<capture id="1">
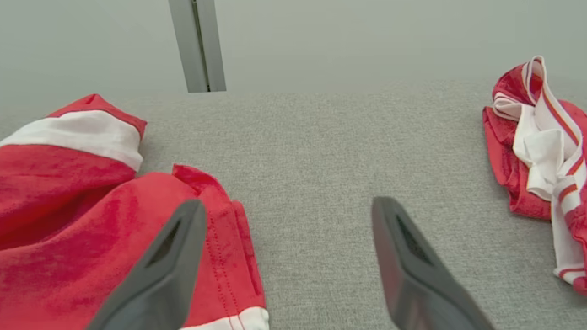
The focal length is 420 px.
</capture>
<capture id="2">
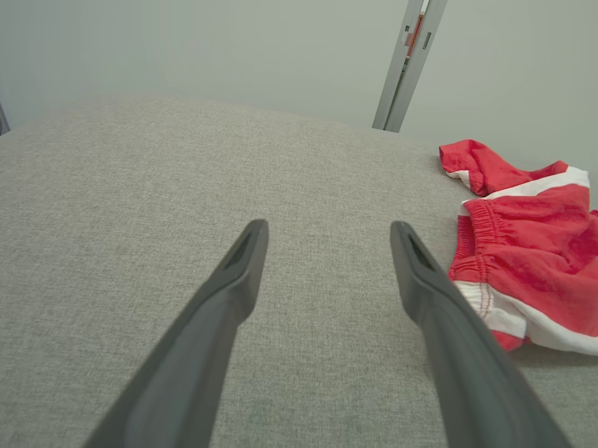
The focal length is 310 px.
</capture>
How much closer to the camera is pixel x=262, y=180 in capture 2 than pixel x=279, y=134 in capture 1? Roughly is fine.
8 cm
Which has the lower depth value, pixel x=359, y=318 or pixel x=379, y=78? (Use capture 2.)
Pixel x=359, y=318
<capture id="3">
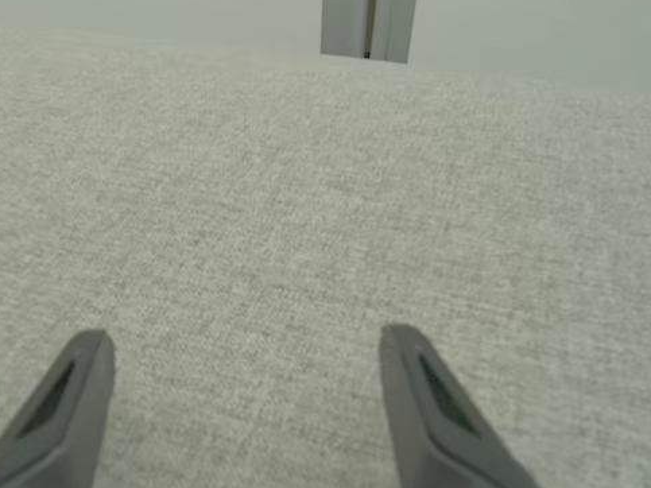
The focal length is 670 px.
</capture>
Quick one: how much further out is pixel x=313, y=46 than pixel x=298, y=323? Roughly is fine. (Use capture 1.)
Approx. 55 cm
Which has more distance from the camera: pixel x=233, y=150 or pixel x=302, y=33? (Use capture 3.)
Pixel x=302, y=33
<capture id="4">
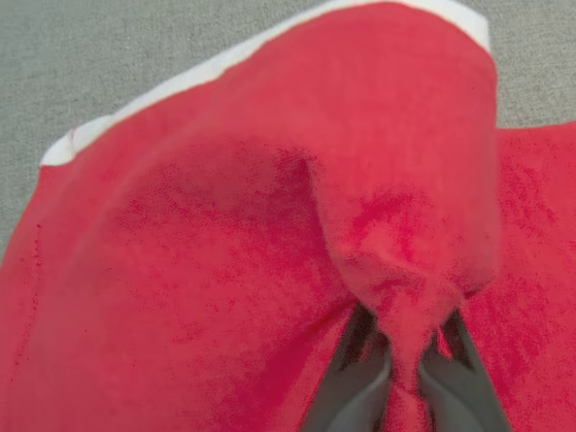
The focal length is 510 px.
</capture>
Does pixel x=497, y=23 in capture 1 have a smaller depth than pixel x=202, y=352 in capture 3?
No
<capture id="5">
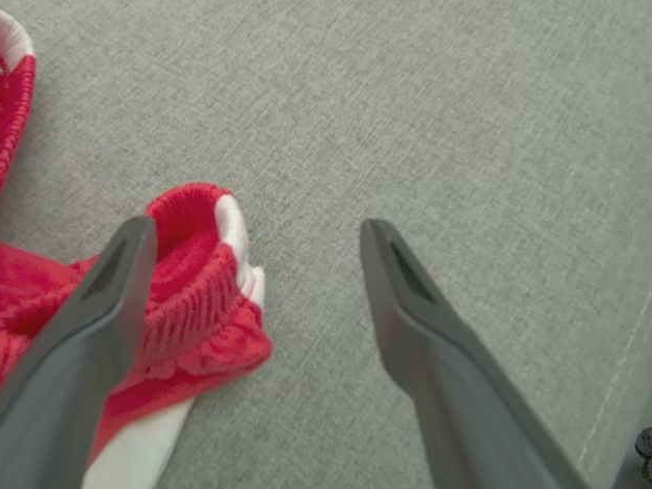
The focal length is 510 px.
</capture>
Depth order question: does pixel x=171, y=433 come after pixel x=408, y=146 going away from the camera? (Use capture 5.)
No
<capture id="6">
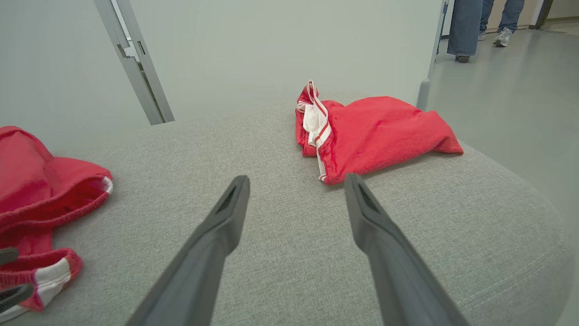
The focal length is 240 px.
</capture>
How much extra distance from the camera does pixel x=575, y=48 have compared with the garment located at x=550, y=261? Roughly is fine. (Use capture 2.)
Approx. 44 cm
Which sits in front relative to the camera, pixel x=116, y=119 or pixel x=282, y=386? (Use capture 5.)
Pixel x=282, y=386
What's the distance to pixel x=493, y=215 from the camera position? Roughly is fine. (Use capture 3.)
Approx. 17 cm
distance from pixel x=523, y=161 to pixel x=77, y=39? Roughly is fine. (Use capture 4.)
Approx. 24 cm
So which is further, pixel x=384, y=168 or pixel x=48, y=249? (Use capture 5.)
Pixel x=384, y=168
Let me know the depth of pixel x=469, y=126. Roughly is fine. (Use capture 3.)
Approx. 21 cm
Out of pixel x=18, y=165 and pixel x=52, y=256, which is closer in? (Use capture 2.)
Pixel x=52, y=256
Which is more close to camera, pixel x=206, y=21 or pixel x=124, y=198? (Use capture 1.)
Pixel x=124, y=198
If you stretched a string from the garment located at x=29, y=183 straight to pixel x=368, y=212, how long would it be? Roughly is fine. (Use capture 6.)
Approx. 34 cm
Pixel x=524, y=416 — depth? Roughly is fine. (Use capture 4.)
Approx. 15 cm
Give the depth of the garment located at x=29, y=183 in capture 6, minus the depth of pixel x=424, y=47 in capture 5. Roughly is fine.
4 cm
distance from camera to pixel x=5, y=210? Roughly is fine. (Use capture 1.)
Approx. 22 cm
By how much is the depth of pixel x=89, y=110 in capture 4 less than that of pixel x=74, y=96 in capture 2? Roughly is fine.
51 cm
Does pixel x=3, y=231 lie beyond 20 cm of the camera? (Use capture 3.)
No
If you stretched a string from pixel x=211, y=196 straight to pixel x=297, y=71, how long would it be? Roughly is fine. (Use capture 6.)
Approx. 65 cm
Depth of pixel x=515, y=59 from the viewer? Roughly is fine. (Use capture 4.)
Approx. 26 cm
